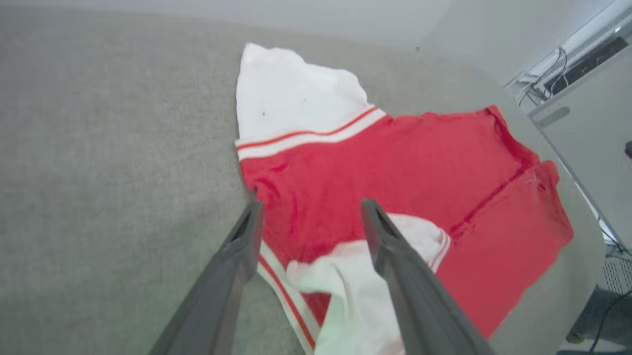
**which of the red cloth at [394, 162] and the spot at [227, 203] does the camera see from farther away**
The red cloth at [394, 162].

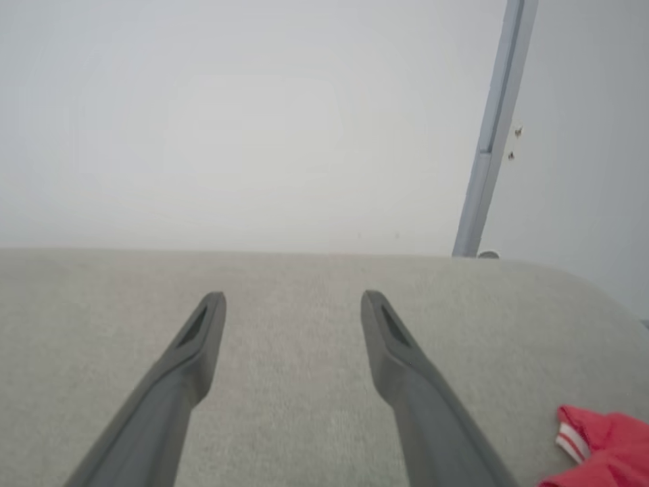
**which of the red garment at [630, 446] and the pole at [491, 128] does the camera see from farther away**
The pole.

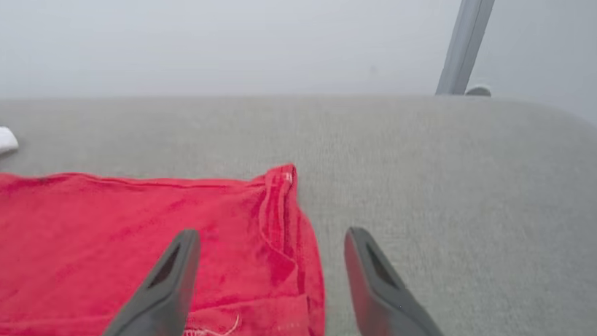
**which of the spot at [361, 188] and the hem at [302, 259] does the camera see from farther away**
The spot at [361, 188].

